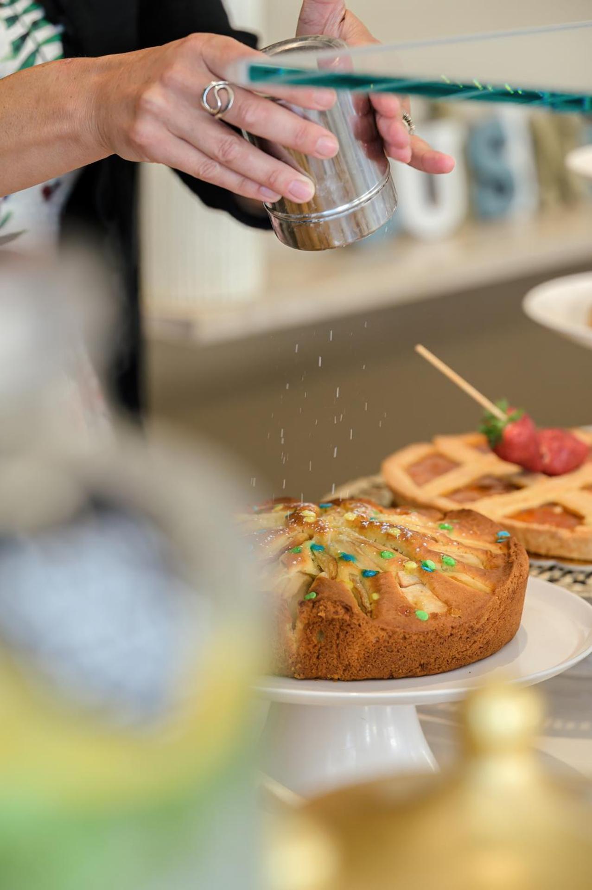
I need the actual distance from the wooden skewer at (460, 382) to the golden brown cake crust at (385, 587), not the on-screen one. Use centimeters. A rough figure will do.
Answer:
It's about 36 cm.
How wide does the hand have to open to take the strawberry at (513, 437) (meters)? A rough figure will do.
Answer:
0.04 m wide.
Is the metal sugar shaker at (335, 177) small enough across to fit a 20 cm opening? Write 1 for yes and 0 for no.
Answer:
1
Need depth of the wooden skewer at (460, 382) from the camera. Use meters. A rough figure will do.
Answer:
About 1.29 m from the camera.
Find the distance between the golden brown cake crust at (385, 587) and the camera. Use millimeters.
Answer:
About 975 mm.
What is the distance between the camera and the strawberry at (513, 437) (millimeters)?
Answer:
It's roughly 1297 mm from the lens.
